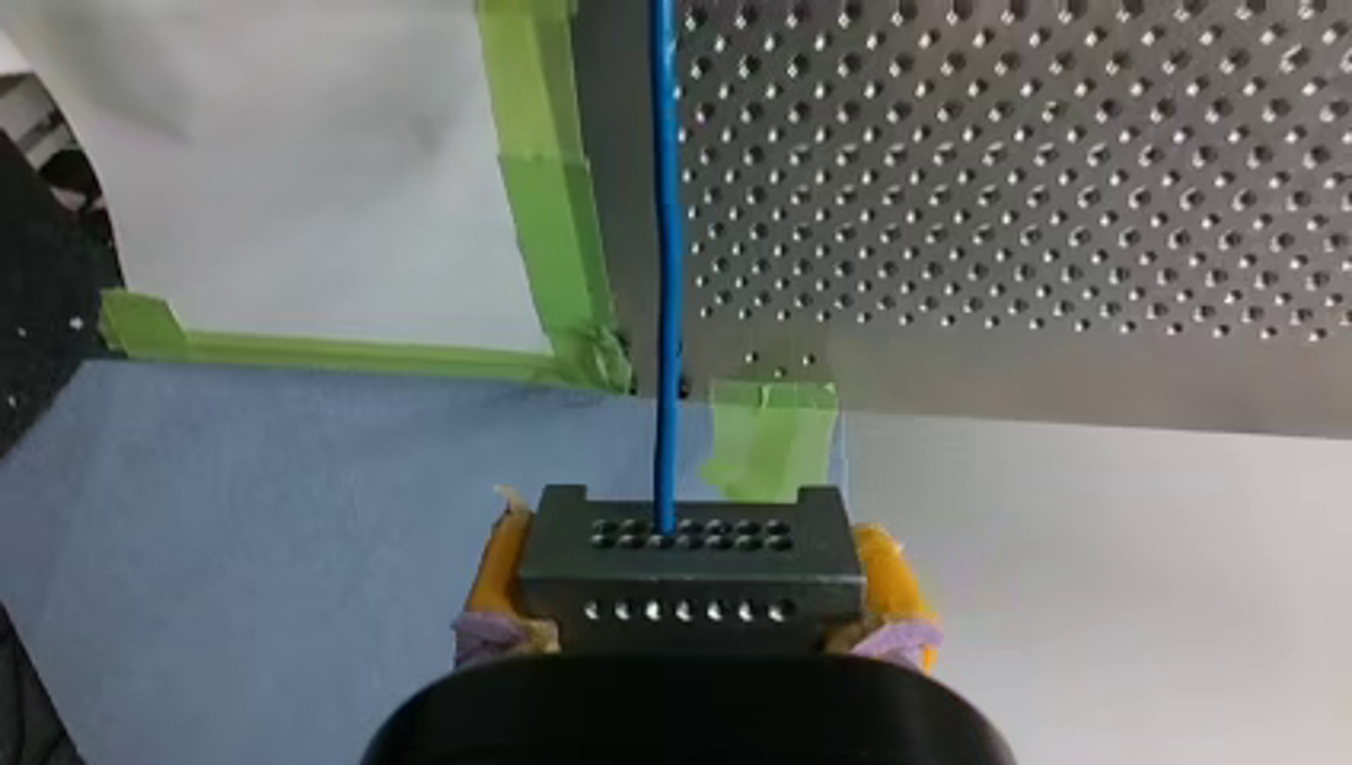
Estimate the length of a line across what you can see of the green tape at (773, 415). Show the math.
True span ~ 6.7 cm
Edge pixels: (715, 437), (829, 445)
Span in pixels = sqrt((829 - 715)**2 + (445 - 437)**2) = 114 px
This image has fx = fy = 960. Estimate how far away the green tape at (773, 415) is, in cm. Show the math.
Depth = focal length * true span / span in pixels = 960 * 6.7 / 114 = 56.4 cm
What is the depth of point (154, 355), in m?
0.621
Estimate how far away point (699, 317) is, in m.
0.496
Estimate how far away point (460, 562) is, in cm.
70.3
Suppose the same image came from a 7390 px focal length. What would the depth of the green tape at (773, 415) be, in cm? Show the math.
Depth = focal length * true span / span in pixels = 7390 * 6.7 / 114 = 434.3 cm
